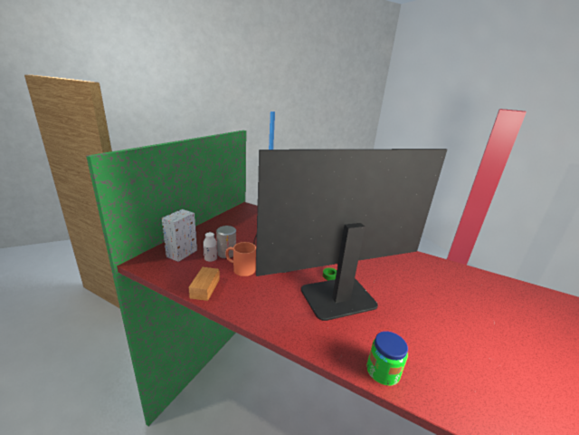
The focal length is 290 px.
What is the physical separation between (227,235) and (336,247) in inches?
17.13

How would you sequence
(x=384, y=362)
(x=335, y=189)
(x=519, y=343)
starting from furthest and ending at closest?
(x=519, y=343), (x=335, y=189), (x=384, y=362)

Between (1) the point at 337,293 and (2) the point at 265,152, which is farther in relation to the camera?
(1) the point at 337,293

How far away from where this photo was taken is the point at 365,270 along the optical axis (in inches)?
44.71

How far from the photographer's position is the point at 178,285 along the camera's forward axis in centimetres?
97.5

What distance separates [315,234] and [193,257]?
550 millimetres

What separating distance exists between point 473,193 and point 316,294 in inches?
54.55

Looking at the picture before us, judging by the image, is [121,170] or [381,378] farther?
[121,170]

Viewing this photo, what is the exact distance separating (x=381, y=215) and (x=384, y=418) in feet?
4.223

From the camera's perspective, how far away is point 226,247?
1.117 meters

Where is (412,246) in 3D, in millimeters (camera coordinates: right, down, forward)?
(416, 97, 989)

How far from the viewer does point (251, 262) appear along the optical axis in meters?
1.035

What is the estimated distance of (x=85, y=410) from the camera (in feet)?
4.871

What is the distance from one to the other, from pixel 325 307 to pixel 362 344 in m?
0.157

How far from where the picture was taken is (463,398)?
685 millimetres

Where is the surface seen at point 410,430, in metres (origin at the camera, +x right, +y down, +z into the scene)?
(0.623, 1.099, 1.505)

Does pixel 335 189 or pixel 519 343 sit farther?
pixel 519 343

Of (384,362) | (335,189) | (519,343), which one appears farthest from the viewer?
(519,343)

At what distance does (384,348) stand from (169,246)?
0.811 meters

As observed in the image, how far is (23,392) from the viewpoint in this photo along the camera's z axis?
5.051 ft

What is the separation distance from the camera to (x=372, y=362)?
2.305ft

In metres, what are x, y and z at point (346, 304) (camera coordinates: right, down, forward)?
(0.185, 0.278, 0.938)

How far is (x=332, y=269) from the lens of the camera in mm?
1092
